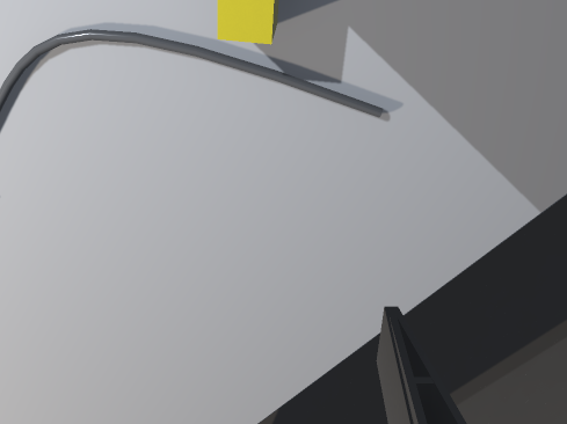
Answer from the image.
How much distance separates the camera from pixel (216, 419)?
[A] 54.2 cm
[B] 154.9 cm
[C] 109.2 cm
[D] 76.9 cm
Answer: A
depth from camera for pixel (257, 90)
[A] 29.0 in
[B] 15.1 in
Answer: B
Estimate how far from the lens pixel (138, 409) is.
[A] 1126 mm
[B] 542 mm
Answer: B
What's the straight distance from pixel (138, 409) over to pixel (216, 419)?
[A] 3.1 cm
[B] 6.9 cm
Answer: B
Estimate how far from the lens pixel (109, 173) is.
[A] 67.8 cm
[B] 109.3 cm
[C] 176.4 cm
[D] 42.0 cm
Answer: D
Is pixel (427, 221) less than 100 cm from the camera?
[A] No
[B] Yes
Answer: B
